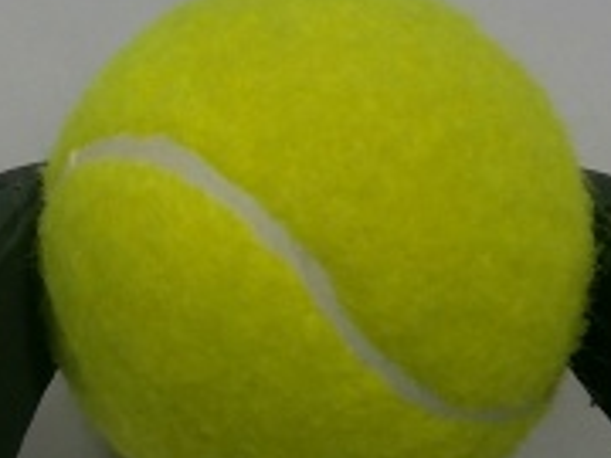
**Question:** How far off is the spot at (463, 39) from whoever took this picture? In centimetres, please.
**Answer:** 7.4

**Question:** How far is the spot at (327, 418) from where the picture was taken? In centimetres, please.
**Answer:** 6.7

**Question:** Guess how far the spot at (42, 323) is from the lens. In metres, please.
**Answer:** 0.081

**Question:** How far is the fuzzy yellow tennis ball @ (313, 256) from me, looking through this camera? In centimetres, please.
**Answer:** 6.4

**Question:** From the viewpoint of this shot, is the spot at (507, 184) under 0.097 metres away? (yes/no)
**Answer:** Yes.

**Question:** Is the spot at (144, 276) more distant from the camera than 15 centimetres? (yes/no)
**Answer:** No.

